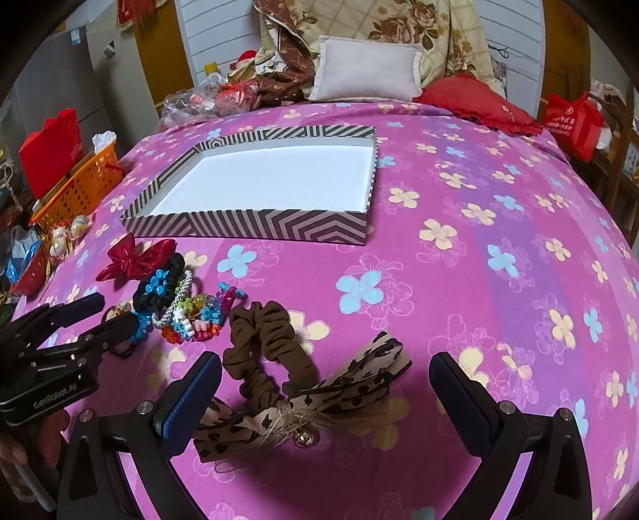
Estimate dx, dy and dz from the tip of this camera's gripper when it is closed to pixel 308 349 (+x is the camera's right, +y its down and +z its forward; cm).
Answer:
(-1.0, 0.7, 3.3)

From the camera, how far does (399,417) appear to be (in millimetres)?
128

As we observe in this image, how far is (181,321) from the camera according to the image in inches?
6.11

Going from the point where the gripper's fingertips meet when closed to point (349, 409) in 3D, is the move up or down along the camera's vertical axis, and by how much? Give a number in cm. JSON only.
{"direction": "down", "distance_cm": 3.2}

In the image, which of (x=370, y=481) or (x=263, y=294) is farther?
(x=263, y=294)

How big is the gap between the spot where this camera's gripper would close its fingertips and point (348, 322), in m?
0.047

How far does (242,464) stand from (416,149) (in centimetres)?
44.2

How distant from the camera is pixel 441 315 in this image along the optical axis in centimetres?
16.5

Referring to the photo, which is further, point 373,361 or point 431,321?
point 431,321

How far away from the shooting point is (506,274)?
0.178 meters

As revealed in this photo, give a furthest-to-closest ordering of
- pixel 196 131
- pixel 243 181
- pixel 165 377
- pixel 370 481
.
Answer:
pixel 196 131
pixel 243 181
pixel 165 377
pixel 370 481

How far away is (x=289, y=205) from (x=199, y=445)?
0.236 m

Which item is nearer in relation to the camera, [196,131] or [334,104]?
[334,104]

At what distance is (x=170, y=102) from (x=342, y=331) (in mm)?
1018

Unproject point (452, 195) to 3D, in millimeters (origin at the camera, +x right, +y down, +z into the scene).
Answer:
(156, -107, 251)

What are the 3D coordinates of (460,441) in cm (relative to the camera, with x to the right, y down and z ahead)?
(8.5, 9.6, 11.1)

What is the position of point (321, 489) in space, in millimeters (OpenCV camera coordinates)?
(0, 118, 106)

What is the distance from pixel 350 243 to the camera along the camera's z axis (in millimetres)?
213

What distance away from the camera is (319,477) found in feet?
0.364

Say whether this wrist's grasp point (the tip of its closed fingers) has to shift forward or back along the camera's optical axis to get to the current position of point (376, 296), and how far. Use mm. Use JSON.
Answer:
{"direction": "forward", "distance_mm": 52}

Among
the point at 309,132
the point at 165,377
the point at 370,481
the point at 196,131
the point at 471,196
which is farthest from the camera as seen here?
the point at 196,131

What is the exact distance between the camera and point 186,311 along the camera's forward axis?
0.532ft

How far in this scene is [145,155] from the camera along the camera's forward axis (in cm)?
52.9

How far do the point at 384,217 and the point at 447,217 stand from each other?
0.227 ft

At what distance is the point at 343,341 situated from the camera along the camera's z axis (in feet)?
0.535

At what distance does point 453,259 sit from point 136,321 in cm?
26.4

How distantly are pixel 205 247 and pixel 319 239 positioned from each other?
4.79 inches
